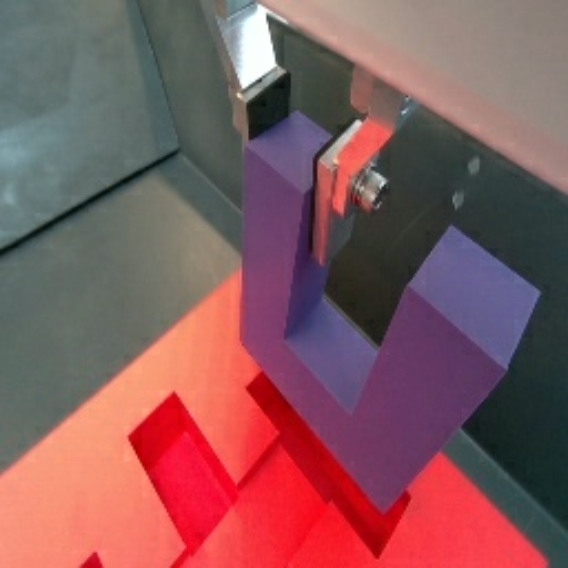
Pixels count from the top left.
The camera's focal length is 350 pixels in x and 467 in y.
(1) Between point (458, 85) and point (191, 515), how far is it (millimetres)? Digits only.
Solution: 233
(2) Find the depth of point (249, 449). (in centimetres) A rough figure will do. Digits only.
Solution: 21
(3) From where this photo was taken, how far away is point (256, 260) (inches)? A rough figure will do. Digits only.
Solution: 6
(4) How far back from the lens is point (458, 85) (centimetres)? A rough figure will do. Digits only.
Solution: 6
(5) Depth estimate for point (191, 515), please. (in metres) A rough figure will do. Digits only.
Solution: 0.23
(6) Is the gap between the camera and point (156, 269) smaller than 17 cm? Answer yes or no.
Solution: No.
